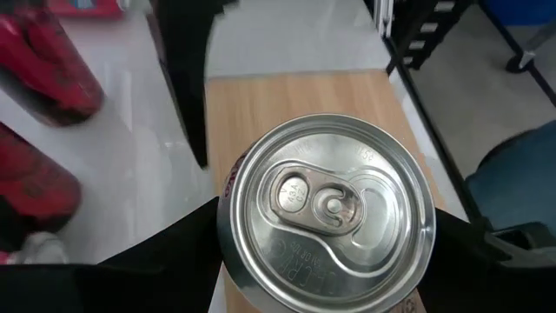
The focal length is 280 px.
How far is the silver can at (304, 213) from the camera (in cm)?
7.9
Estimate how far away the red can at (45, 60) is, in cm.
20.8
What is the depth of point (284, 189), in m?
0.08
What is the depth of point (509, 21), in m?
1.83
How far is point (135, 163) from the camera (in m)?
0.27
